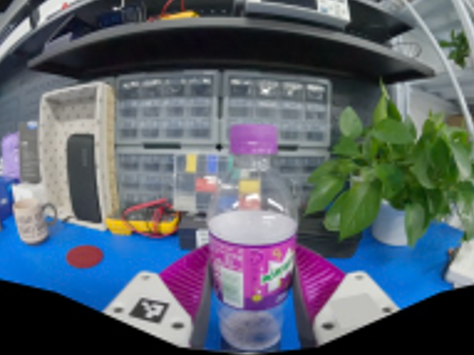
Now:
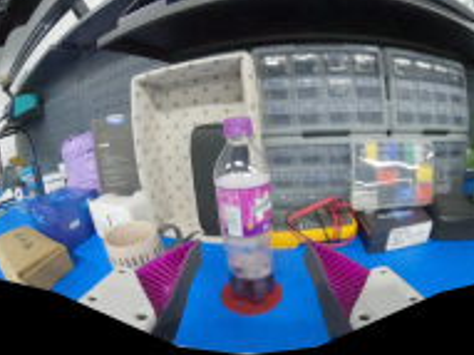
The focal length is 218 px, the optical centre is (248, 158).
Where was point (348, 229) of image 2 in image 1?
[167, 225]
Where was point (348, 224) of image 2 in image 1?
[168, 221]
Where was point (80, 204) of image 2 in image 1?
[7, 187]
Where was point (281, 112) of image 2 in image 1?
[129, 127]
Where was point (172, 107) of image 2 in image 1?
[65, 119]
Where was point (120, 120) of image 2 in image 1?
[35, 125]
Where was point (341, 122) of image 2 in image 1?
[173, 137]
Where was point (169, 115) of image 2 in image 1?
[64, 125]
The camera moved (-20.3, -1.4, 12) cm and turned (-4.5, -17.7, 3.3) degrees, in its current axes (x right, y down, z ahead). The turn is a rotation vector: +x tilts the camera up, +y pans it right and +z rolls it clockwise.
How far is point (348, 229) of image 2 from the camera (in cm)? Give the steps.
In image 1: (167, 225)
Lens distortion: too large to triangulate
Estimated depth ≈ 34.2 cm
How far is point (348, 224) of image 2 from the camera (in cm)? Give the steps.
In image 1: (168, 221)
Lens distortion: too large to triangulate
Estimated depth ≈ 34.6 cm
